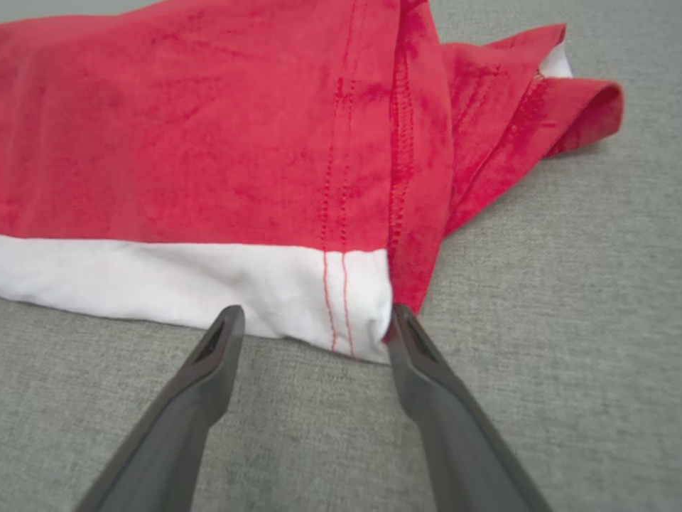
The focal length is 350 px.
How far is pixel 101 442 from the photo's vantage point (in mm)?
95

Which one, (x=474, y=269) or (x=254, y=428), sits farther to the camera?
(x=474, y=269)

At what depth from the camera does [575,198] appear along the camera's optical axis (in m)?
0.129

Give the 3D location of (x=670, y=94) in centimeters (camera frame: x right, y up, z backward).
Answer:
(12.8, 6.3, -14.5)

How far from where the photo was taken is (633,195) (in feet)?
0.416

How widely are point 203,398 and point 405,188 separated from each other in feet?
0.247

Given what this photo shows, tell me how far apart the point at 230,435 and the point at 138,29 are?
13.5cm

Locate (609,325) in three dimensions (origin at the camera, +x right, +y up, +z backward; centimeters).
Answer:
(7.5, -2.0, -10.2)

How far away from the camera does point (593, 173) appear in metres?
0.133

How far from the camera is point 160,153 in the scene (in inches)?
4.34

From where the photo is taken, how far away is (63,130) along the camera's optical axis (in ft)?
0.383

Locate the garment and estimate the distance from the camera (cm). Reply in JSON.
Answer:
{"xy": [175, 141], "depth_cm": 11.0}

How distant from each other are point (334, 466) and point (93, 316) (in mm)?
102

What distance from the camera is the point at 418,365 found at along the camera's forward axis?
79 mm

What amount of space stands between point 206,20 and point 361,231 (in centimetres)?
9.1

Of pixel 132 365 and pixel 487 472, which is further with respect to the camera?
pixel 132 365

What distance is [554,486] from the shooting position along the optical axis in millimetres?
80

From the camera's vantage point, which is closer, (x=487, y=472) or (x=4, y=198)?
(x=487, y=472)
